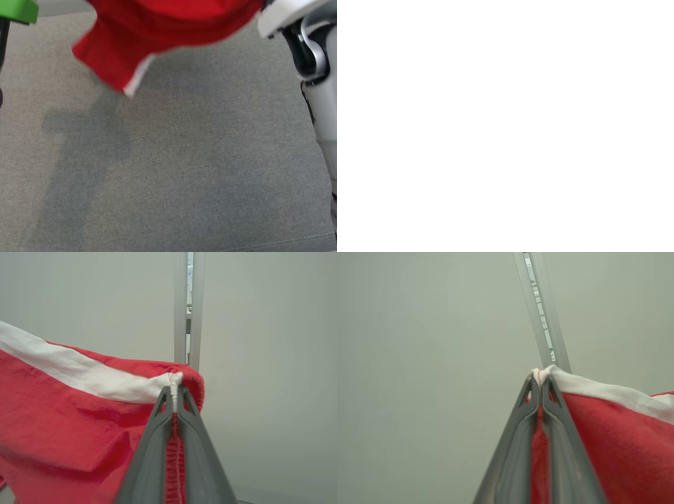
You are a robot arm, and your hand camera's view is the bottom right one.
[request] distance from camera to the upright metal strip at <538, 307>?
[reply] 55.1 cm
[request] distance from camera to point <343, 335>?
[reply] 51.0 cm
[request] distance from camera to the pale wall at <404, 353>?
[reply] 52.4 cm
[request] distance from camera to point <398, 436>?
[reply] 52.1 cm
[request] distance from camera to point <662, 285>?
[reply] 56.9 cm
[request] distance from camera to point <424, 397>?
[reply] 52.7 cm
